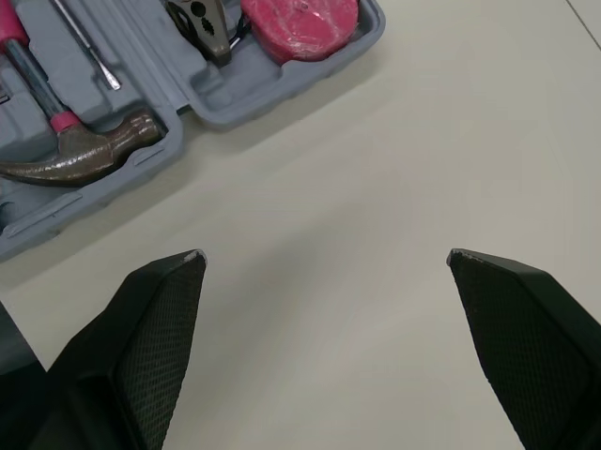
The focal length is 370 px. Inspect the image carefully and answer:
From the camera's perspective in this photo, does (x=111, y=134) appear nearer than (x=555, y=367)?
No

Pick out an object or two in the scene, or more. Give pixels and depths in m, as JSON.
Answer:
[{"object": "tool case", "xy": [239, 93], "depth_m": 0.196}]

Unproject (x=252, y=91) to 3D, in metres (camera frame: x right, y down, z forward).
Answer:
(-0.026, -0.073, 0.197)

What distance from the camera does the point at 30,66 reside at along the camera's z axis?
0.178m

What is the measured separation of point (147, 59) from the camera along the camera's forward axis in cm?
18.3

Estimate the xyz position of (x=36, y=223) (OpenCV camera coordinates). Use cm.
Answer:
(-12.1, -0.1, 16.6)

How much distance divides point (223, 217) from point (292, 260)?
0.043m

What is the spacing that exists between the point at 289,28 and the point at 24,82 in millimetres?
134

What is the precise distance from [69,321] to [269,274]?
99mm

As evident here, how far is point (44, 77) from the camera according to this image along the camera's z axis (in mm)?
179

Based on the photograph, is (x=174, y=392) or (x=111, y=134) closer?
(x=174, y=392)

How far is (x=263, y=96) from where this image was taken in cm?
19.1

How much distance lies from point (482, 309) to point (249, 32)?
18.7 cm

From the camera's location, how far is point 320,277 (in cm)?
19.5

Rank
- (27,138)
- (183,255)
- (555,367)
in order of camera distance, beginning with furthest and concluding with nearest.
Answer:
(27,138) → (183,255) → (555,367)

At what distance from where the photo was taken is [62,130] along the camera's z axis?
0.175 m

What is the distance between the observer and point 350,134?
207mm

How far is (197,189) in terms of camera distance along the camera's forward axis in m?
0.192
